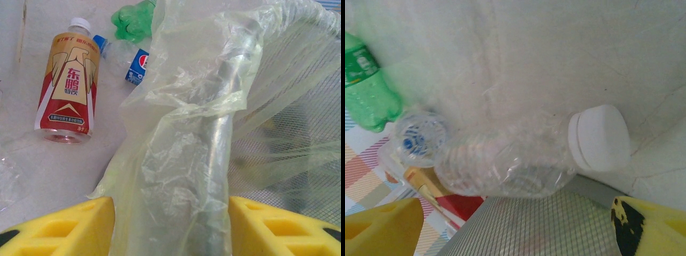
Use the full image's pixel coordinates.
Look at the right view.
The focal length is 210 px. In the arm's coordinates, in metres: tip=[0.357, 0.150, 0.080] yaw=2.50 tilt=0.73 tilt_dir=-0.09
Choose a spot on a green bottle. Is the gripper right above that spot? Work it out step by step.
Green bottle: pixel (366, 85)
Where the gripper would land: (578, 124)
Offset right in the picture ≈ -0.241 m
Offset up in the picture ≈ -0.047 m, after correcting for the viewing angle (in raw pixels, the point is above the landing spot)
Picture right, in the arm's axes = (cos(yaw), sin(yaw)) = (cos(2.50), sin(2.50)) = (-0.801, 0.598)
Picture up, in the arm's axes = (-sin(yaw), cos(yaw)) = (-0.598, -0.801)
Move = offset right × picture right + offset up × picture up = -0.241 × (-0.801, 0.598) + (-0.047) × (-0.598, -0.801) = (0.221, -0.106) m
Goal = tip + move = (0.357, 0.150) + (0.221, -0.106) = (0.578, 0.044) m
Length of the move = √(0.221² + (-0.106)²) = 0.245 m
Lined up (within 0.02 m)? 0.245 ≥ 0.02, so no
